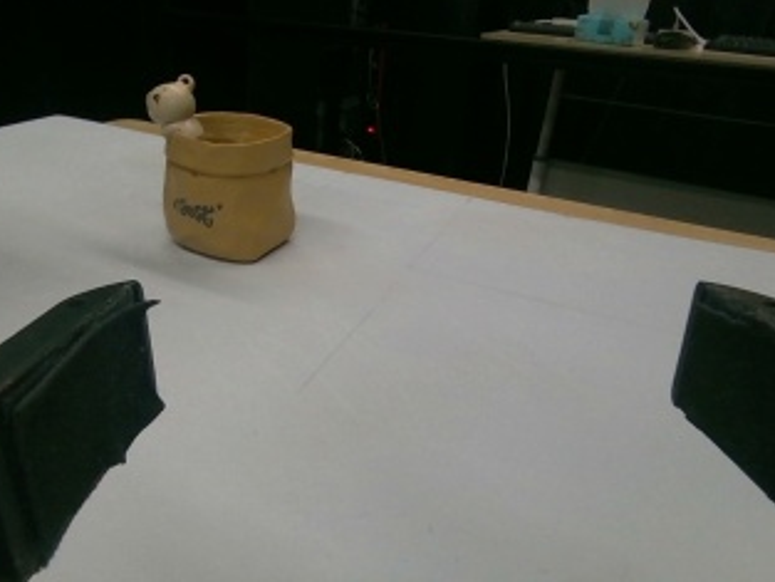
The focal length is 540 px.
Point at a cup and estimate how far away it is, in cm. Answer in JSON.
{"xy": [226, 186], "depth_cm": 31.3}
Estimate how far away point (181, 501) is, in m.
0.186
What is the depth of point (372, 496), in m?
0.192
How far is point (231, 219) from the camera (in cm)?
32.2
